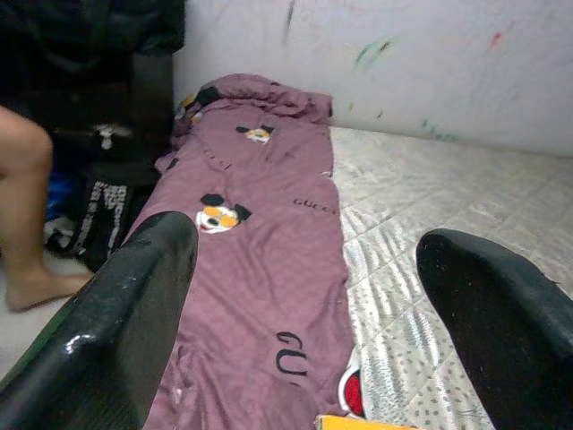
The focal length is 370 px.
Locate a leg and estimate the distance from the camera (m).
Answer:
[22, 205], 0.841 m

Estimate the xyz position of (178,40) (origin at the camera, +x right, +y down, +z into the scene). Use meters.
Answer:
(-0.297, -0.471, 0.977)

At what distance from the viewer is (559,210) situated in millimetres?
1041

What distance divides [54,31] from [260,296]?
2.580 feet

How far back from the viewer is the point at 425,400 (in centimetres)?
48.5

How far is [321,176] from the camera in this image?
3.074 feet

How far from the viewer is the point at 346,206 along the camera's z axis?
2.901ft

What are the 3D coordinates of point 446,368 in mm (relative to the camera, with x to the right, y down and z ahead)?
(232, 226, 532)

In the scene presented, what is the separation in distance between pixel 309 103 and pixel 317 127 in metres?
0.10

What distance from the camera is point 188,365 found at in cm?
41.2

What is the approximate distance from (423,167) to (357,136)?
0.878ft

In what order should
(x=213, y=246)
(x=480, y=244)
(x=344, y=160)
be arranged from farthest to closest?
1. (x=344, y=160)
2. (x=213, y=246)
3. (x=480, y=244)

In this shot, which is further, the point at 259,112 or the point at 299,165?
the point at 259,112

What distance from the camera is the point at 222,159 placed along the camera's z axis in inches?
37.35

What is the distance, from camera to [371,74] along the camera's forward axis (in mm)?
1305

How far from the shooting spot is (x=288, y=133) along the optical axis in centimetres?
115.2

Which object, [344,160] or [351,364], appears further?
[344,160]

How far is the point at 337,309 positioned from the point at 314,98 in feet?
2.89
